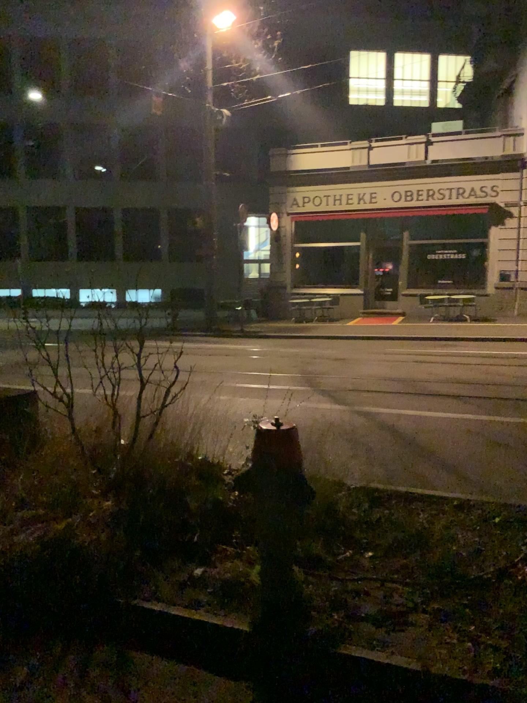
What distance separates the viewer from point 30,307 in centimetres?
328

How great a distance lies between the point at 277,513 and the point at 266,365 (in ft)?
4.34

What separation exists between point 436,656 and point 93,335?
98.2 inches

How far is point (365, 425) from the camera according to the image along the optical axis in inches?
138

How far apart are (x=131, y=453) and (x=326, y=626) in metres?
1.67

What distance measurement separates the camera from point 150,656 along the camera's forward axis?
2332mm

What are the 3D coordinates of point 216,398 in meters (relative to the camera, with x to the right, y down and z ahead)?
(-0.29, 0.34, 3.68)

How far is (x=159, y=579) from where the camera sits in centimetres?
270

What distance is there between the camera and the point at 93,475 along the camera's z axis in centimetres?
344

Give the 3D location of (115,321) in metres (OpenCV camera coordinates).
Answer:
(-0.87, -0.13, 3.48)

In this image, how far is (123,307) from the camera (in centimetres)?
340

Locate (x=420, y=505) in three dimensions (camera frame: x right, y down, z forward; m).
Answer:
(0.87, 0.90, 3.25)

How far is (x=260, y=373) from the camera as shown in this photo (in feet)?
11.9

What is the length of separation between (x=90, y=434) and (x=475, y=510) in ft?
7.77

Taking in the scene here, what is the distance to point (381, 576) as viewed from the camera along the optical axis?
104 inches

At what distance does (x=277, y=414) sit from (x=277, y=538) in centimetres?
116

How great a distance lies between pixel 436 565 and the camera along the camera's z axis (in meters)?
2.69
